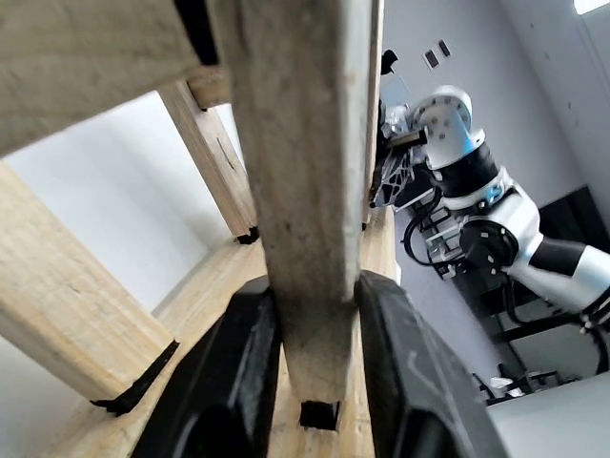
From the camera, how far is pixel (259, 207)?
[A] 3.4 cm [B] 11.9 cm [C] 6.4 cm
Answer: C
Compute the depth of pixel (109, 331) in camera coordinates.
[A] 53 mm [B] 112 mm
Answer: B
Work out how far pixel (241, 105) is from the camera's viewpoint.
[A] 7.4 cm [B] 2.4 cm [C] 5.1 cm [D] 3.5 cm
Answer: C
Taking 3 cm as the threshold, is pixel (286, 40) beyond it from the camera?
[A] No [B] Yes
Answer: B
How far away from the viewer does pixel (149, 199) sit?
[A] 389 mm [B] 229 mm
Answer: B
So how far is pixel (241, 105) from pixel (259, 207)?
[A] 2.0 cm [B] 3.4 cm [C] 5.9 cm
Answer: A
